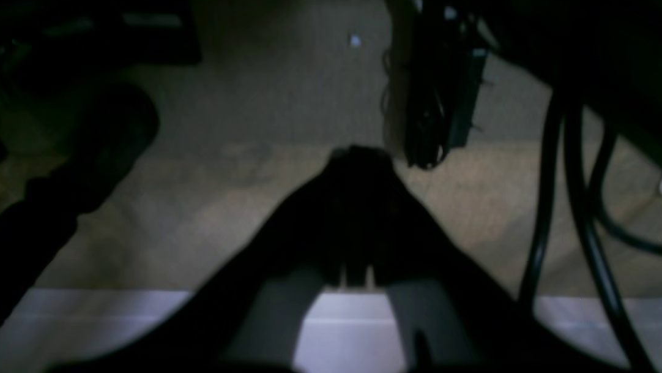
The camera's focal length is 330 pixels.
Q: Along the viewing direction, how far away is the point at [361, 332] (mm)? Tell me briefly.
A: The camera is 1076 millimetres from the point at [361, 332].
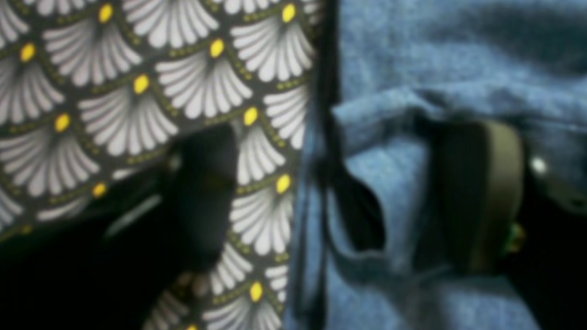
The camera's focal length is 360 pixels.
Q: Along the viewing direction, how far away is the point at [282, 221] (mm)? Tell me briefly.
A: The camera is 132 millimetres from the point at [282, 221].
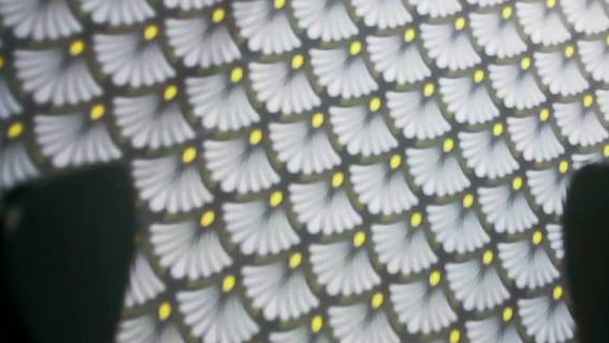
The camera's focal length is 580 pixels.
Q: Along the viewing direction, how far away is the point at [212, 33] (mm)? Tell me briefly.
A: The camera is 255 millimetres from the point at [212, 33].
